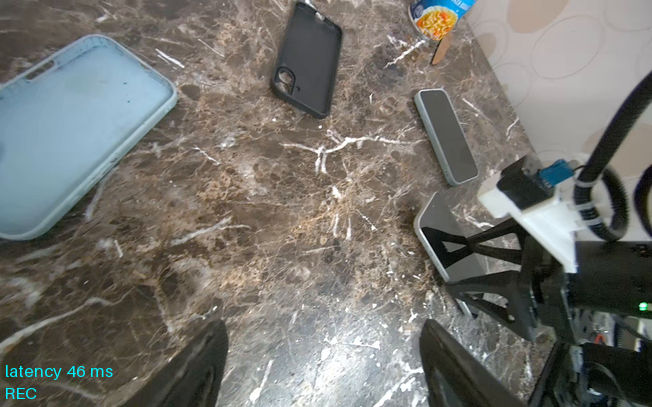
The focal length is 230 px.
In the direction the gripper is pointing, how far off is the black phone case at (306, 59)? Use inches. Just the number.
10.4
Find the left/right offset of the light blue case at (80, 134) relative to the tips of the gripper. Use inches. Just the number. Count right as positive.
-7.0
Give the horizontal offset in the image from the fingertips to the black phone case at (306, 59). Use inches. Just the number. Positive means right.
-0.6
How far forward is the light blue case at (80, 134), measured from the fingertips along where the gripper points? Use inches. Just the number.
4.5
